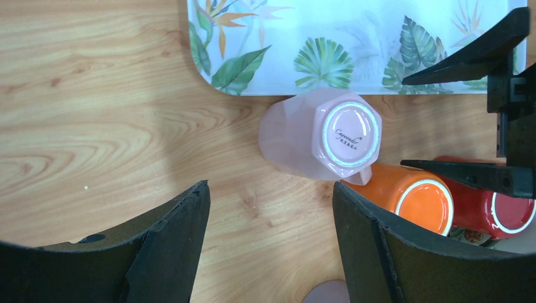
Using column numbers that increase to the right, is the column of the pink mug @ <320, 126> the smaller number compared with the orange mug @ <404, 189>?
yes
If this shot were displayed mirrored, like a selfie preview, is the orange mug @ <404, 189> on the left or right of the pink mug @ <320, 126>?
left
